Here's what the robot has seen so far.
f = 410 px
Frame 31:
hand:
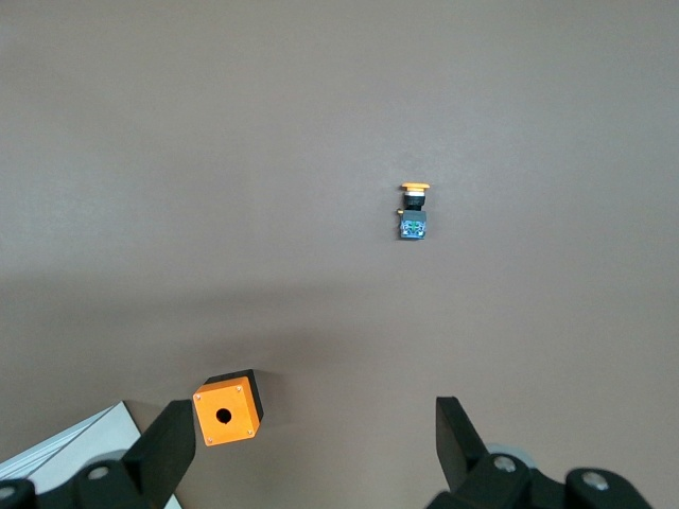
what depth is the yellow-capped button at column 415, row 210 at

57.1 centimeters

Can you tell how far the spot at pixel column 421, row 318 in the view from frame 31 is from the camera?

60.9 centimeters

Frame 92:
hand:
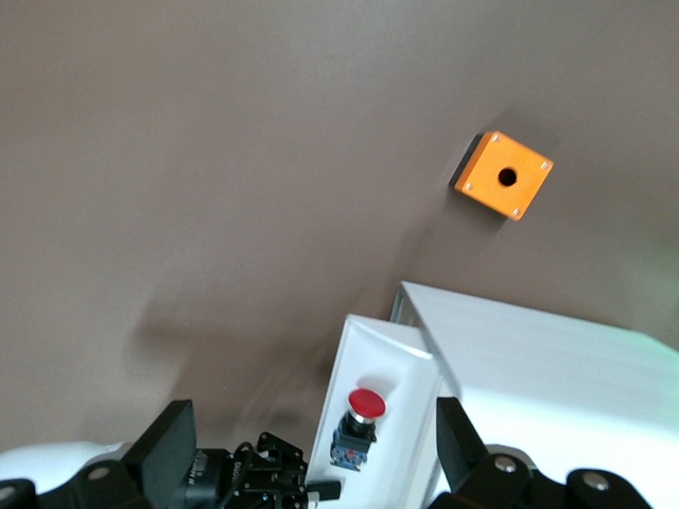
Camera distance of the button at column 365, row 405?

39.0 centimeters

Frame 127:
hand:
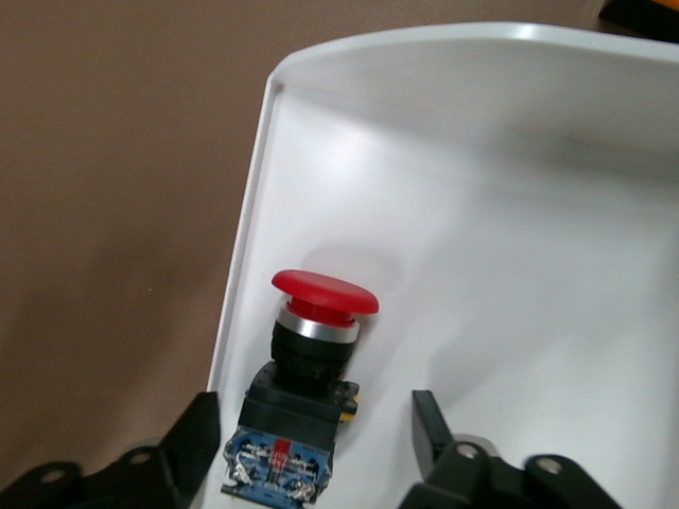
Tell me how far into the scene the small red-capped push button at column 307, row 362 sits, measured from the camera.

14.4 centimeters

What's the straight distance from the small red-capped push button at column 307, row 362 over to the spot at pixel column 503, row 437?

9.1 centimeters

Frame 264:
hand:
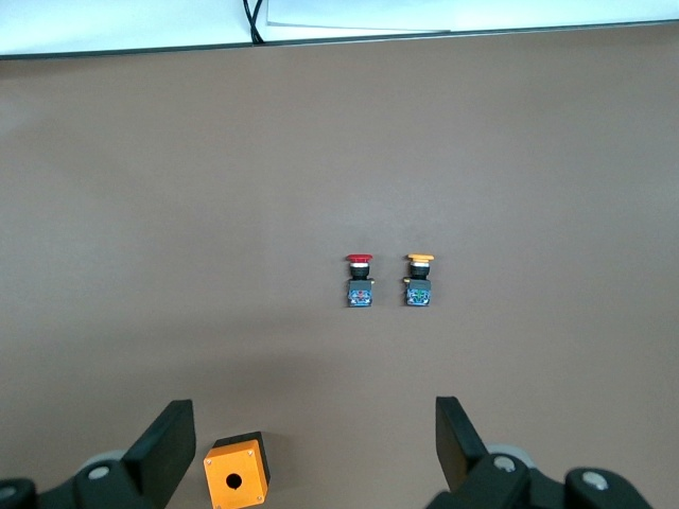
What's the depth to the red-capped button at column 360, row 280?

61.1 centimeters

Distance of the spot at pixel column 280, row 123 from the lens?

63.6 centimeters

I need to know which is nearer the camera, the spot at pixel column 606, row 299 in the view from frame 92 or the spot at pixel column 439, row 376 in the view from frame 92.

the spot at pixel column 439, row 376 in the view from frame 92

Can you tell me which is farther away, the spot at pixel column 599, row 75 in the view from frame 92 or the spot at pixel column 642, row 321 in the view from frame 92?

the spot at pixel column 642, row 321 in the view from frame 92

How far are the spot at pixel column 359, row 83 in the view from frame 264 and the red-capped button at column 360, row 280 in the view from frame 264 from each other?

30.8 centimeters

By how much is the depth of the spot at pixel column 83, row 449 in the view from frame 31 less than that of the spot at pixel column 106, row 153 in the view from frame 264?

11.3 centimeters

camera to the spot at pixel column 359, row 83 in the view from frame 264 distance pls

63.9 centimeters

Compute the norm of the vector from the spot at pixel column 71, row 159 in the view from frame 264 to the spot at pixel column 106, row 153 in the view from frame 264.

5.4 centimeters

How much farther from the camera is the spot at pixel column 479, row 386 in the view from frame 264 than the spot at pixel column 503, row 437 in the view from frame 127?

47.1 centimeters

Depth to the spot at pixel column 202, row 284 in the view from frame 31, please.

61.3 centimeters

